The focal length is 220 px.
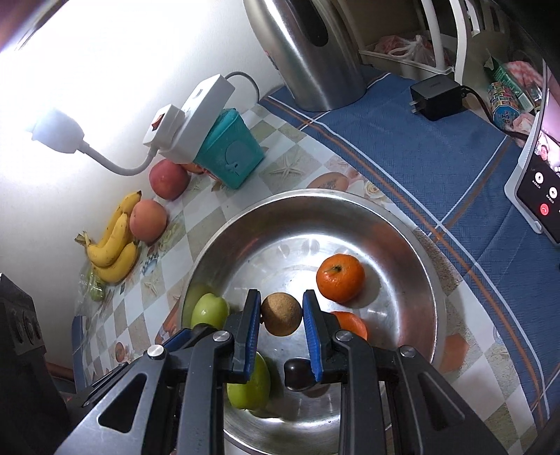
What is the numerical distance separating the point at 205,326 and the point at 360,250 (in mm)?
137

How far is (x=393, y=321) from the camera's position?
0.138 metres

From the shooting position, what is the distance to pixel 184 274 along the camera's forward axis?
0.867 feet

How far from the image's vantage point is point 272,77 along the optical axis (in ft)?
1.162

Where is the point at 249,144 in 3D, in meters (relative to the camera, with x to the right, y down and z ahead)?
(-0.038, -0.124, 0.254)

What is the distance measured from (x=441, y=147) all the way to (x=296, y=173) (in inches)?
6.90

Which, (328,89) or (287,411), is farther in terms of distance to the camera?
(328,89)

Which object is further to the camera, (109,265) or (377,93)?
(109,265)

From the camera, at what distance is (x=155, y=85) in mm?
272

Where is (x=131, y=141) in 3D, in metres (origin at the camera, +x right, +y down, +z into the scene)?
(-0.294, -0.198, 0.319)

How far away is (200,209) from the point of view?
304 millimetres

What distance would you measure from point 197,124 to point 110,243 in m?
0.290

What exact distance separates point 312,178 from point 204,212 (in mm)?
160

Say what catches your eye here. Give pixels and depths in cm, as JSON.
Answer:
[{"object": "dark plum", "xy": [296, 376], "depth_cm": 13.6}, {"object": "small brown round fruit", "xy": [281, 314], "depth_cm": 11.2}, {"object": "black charger", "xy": [438, 98], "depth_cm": 15.7}, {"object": "bowl", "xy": [413, 242], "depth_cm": 12.5}, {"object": "green fruit", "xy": [209, 310], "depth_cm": 18.3}]

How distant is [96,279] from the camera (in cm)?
36.1

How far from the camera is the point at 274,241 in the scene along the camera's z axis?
214mm

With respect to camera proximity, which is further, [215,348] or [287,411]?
[287,411]

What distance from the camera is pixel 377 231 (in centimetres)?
15.2
